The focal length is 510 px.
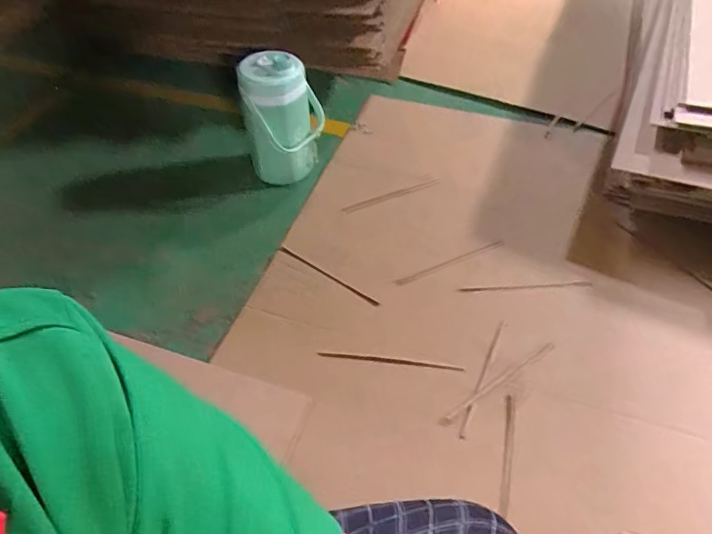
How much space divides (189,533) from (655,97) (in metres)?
1.219

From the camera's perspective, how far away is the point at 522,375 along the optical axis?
2.753 feet

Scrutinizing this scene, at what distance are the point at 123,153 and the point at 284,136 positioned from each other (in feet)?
1.712

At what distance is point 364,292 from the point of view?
3.168ft

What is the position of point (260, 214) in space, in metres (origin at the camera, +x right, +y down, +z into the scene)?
(-0.201, -0.111, 1.088)

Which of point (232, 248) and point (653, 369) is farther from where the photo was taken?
point (232, 248)

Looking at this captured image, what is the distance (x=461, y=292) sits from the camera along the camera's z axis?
37.52 inches

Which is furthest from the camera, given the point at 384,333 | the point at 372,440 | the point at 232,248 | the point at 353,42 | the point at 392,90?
the point at 392,90

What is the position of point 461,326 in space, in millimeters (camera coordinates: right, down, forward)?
(185, 106, 906)

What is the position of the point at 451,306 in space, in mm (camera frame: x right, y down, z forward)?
(174, 72, 932)

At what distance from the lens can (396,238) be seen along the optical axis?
1.074 metres

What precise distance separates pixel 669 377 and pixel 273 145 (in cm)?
85.7

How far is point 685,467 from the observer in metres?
0.733

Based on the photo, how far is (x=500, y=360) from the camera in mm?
850

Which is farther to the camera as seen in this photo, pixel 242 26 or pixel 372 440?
pixel 242 26

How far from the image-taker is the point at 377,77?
144.3 centimetres

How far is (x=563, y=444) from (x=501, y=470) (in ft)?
0.374

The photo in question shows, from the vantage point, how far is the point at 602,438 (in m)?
0.783

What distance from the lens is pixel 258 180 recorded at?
3.871 ft

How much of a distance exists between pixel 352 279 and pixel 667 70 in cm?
85.4

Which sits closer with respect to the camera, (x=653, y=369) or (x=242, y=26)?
(x=653, y=369)

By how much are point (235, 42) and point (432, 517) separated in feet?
3.670

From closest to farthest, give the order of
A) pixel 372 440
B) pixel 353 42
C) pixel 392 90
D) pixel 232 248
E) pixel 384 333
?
1. pixel 372 440
2. pixel 384 333
3. pixel 232 248
4. pixel 353 42
5. pixel 392 90
